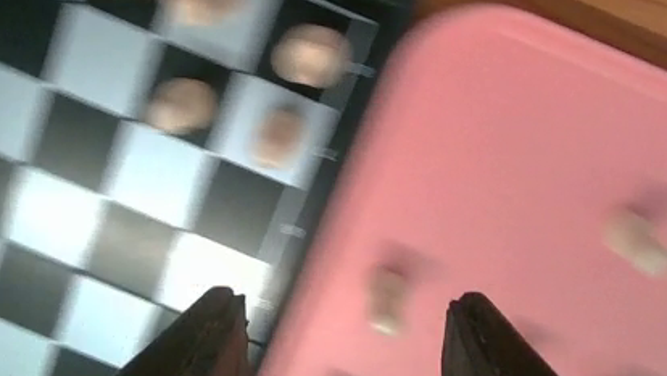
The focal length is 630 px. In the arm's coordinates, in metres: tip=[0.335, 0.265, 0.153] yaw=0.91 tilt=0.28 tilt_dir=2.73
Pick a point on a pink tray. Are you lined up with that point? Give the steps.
Pink tray: pixel (511, 131)
Going straight down, the gripper lands at: (381, 134)
Gap right in the image ≈ 0.047 m
Gap up in the image ≈ -0.002 m
Image right, in the arm's axes = (cos(yaw), sin(yaw)) = (cos(0.91), sin(0.91)) = (0.614, 0.790)
Image up, in the arm's axes = (-sin(yaw), cos(yaw)) = (-0.790, 0.614)
Move = gap right × image right + gap up × image up = 0.047 × (0.614, 0.790) + (-0.002) × (-0.790, 0.614) = (0.030, 0.036) m
Target = tip + move = (0.335, 0.265) + (0.030, 0.036) = (0.365, 0.301) m
Distance to move = √(0.030² + 0.036²) = 0.047 m
Lined up (within 0.02 m)? 0.047 ≥ 0.02, so no
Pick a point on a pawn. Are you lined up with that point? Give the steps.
Pawn: pixel (181, 107)
Going straight down, the gripper lands at: (381, 134)
Gap right in the image ≈ -0.063 m
Gap up in the image ≈ 0.012 m
Image right, in the arm's axes = (cos(yaw), sin(yaw)) = (cos(0.91), sin(0.91)) = (0.614, 0.790)
Image up, in the arm's axes = (-sin(yaw), cos(yaw)) = (-0.790, 0.614)
Move = gap right × image right + gap up × image up = -0.063 × (0.614, 0.790) + 0.012 × (-0.790, 0.614) = (-0.048, -0.042) m
Target = tip + move = (0.335, 0.265) + (-0.048, -0.042) = (0.287, 0.223) m
Distance to move = √((-0.048)² + (-0.042)²) = 0.064 m
Lined up (within 0.02 m)? 0.064 ≥ 0.02, so no
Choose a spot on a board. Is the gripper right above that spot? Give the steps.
Board: pixel (24, 231)
Going straight down, the gripper lands at: (381, 134)
Gap right in the image ≈ -0.132 m
Gap up in the image ≈ -0.039 m
Image right, in the arm's axes = (cos(yaw), sin(yaw)) = (cos(0.91), sin(0.91)) = (0.614, 0.790)
Image up, in the arm's axes = (-sin(yaw), cos(yaw)) = (-0.790, 0.614)
Move = gap right × image right + gap up × image up = -0.132 × (0.614, 0.790) + (-0.039) × (-0.790, 0.614) = (-0.050, -0.128) m
Target = tip + move = (0.335, 0.265) + (-0.050, -0.128) = (0.285, 0.137) m
Distance to move = √((-0.050)² + (-0.128)²) = 0.137 m
Lined up (within 0.02 m)? 0.137 ≥ 0.02, so no
